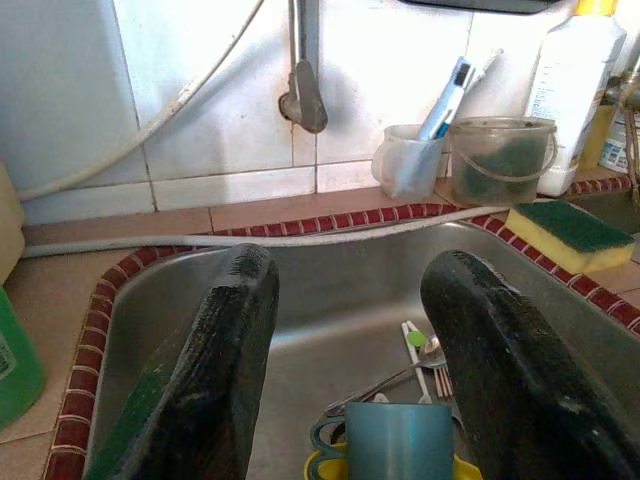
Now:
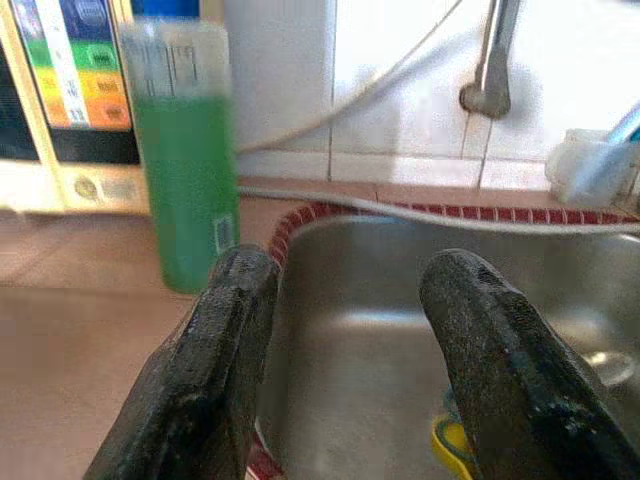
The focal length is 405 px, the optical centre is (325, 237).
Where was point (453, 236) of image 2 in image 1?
[297, 253]
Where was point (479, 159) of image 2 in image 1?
[311, 165]
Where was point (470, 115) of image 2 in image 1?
[293, 124]
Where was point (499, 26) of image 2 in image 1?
[303, 35]
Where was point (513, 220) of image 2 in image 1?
[351, 225]
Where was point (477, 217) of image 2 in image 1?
[317, 230]
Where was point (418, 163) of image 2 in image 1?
[251, 178]
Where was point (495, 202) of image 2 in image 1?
[332, 209]
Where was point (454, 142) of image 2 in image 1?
[283, 152]
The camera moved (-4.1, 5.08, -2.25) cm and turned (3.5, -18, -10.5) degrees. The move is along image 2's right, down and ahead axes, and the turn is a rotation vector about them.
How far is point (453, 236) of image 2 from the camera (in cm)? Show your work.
Match in image 1: (297, 253)
Lens distortion: small
Corrected for the turn = (297, 253) rotated by (-3.5, 18, 10.5) degrees = (421, 285)
Disparity in y = 285 − 236 = 49 px
Pixels from centre = 285 − 237 = 48 px
Depth = (focal length × move down − pixels from centre × move ahead) / disparity = (405 × 5.08 − 48 × (-2.25)) / 49 = (2057.4 − (-108)) / 49 = 2165.4 / 49 = 44.2 cm
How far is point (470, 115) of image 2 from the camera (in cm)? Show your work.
Match in image 1: (293, 124)
Lens distortion: small
Corrected for the turn = (293, 124) rotated by (-3.5, 18, 10.5) degrees = (441, 155)
Disparity in y = 155 − 115 = 40 px
Pixels from centre = 155 − 237 = -82 px
Depth = (focal length × move down − pixels from centre × move ahead) / disparity = (405 × 5.08 − (-82) × (-2.25)) / 40 = (2057.4 − 184.5) / 40 = 1872.9 / 40 = 46.8 cm
